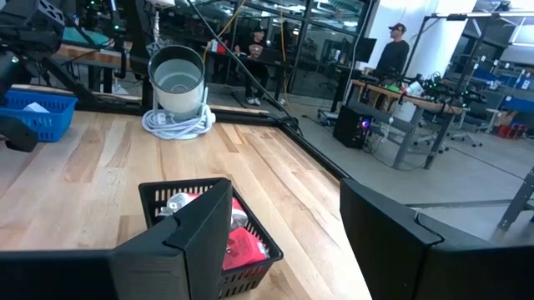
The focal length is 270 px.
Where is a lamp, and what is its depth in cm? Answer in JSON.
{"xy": [178, 122], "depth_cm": 62.0}
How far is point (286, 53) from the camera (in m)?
3.928
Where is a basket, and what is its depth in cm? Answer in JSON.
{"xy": [242, 278], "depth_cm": 25.4}
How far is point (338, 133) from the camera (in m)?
3.540
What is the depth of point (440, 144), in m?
3.128
